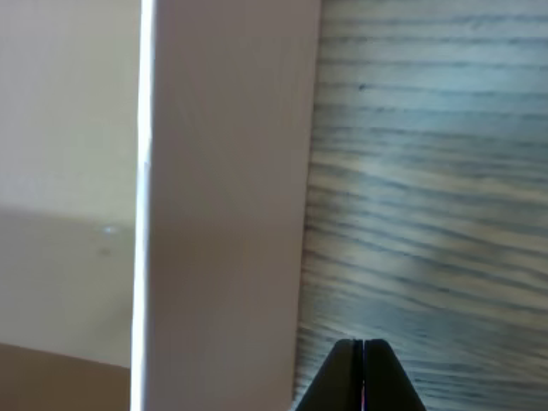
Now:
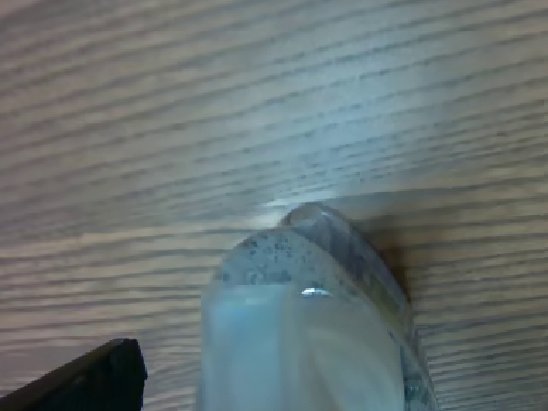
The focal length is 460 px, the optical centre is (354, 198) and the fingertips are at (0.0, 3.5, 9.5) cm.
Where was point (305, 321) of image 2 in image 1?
out of view
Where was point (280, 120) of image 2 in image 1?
out of view
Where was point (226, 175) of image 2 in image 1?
out of view
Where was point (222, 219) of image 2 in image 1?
out of view
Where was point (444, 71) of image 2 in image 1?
out of view
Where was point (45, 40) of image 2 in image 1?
out of view
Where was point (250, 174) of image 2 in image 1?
out of view
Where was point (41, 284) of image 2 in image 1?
[406, 222]
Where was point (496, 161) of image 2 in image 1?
out of view
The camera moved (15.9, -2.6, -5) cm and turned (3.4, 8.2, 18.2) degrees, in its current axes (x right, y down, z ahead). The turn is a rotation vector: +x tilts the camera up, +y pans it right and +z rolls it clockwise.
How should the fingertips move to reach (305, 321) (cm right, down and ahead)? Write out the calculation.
Same point in image 1: out of view, so can't triangulate
Estimated depth ≈ 12.3 cm
Right of the camera = (x − centre x) × depth / focal length = (305 − 354) × 12.3 / 460 = -1.3 cm
Down from the camera = (y − centre y) × depth / focal length = (321 − 198) × 12.3 / 460 = 3.3 cm
Offset = (right, down, depth) − fingertips = (-1.3, 3.3, 12.3) − (0.0, 3.5, 9.5) = (-1.3, -0.2, 2.8) cm
If I closed now, would that point be between the fingertips? no
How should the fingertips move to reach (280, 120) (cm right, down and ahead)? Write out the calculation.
Same point in image 1: out of view, so can't triangulate
Estimated depth ≈ 22.3 cm
Right of the camera = (x − centre x) × depth / focal length = (280 − 354) × 22.3 / 460 = -3.6 cm
Down from the camera = (y − centre y) × depth / focal length = (120 − 198) × 22.3 / 460 = -3.8 cm
Offset = (right, down, depth) − fingertips = (-3.6, -3.8, 22.3) − (0.0, 3.5, 9.5) = (-3.6, -7.3, 12.8) cm
If I closed now, would that point be between the fingertips? no
